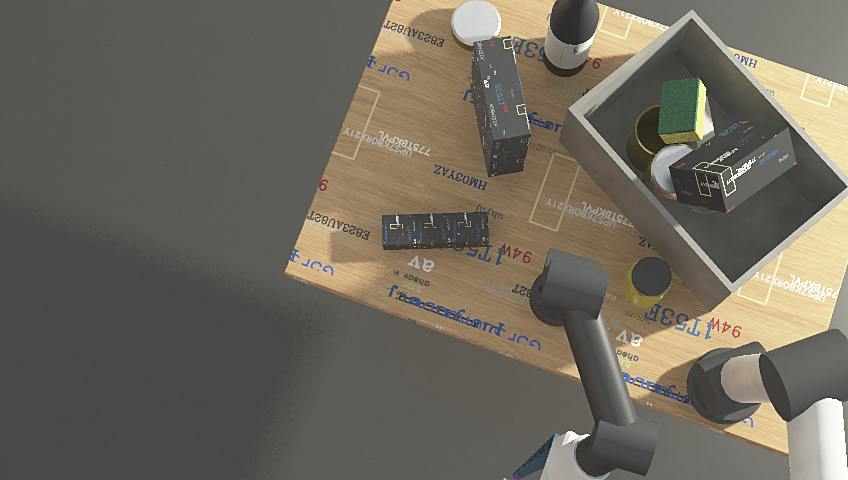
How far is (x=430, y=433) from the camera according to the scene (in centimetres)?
292.5

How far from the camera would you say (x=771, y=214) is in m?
2.26

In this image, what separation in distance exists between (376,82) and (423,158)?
0.16 metres

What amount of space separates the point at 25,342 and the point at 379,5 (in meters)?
1.10

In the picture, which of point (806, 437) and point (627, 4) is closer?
point (806, 437)

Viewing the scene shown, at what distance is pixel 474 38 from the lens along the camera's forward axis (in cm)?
229.8

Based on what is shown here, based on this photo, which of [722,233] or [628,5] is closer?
[722,233]

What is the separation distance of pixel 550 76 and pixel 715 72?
27.8 cm

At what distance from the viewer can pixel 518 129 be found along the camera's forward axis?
2.08 metres

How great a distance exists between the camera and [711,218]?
2257 millimetres

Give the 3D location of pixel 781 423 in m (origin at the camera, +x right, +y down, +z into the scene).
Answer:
(0.573, 0.294, 2.183)

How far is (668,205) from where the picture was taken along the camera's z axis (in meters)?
2.26

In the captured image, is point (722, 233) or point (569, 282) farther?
point (722, 233)

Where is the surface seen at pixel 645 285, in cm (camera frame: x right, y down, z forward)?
(34.7, 7.1, 213.5)

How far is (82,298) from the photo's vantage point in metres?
3.00

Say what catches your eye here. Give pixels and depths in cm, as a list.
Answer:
- can (474, 23): 230.4 cm
- box (435, 231): 222.1 cm

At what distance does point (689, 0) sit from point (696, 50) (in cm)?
96.2

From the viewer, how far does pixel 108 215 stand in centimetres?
304.1
